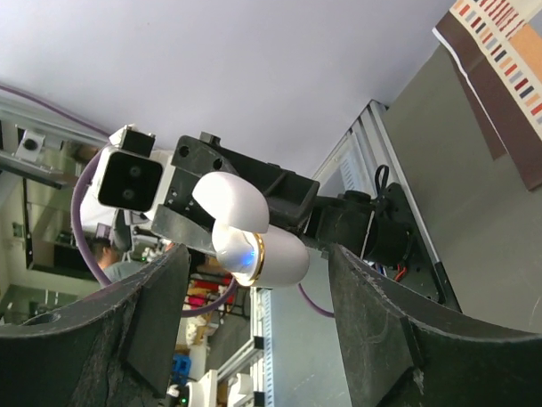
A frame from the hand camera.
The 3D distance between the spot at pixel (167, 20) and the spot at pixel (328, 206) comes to 39.1 cm.
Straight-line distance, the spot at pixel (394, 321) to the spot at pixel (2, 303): 520.0 cm.
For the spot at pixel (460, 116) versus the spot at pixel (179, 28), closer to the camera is the spot at pixel (460, 116).
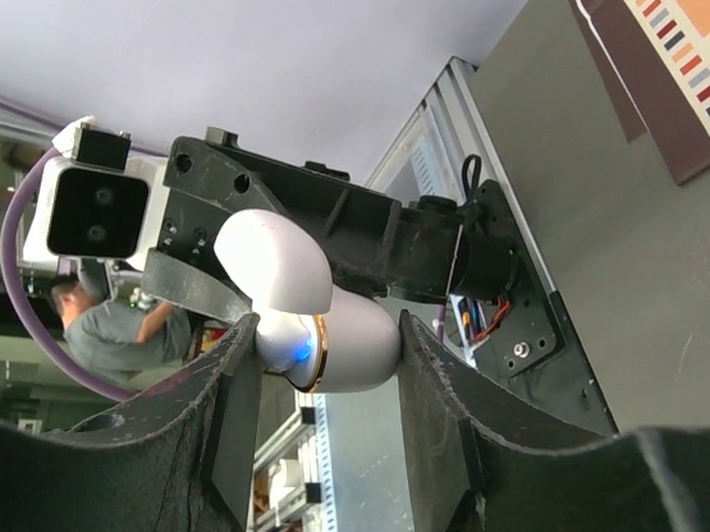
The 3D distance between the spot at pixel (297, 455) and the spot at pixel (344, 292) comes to 80.9 cm.
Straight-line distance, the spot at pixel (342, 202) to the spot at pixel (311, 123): 53.1 cm.
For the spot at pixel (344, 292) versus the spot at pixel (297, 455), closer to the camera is the spot at pixel (344, 292).
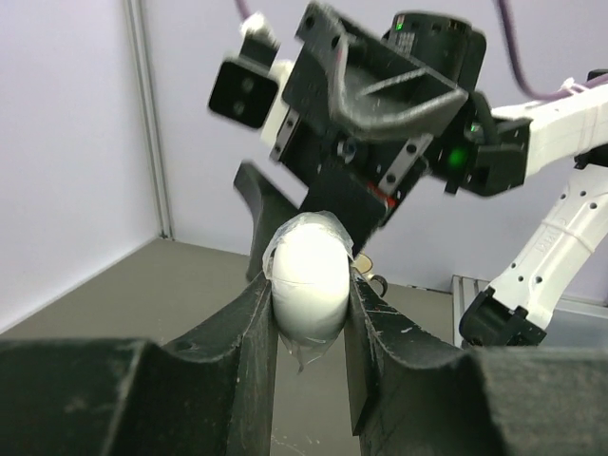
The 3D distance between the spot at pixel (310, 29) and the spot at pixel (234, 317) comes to 17.1 cm.
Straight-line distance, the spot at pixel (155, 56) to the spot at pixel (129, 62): 5.7 cm.
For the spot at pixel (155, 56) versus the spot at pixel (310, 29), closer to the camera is the spot at pixel (310, 29).
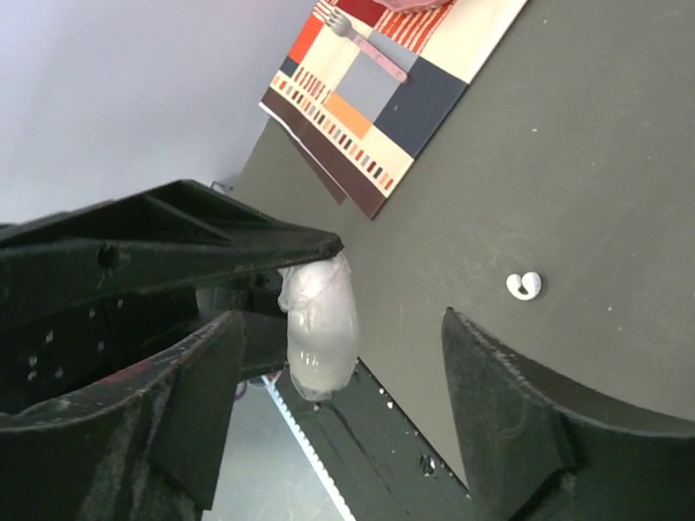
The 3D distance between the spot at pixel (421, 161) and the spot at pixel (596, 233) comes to 19.5 cm.
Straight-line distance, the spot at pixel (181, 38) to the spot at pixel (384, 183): 36.1 cm.
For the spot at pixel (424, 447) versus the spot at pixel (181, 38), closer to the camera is the spot at pixel (424, 447).
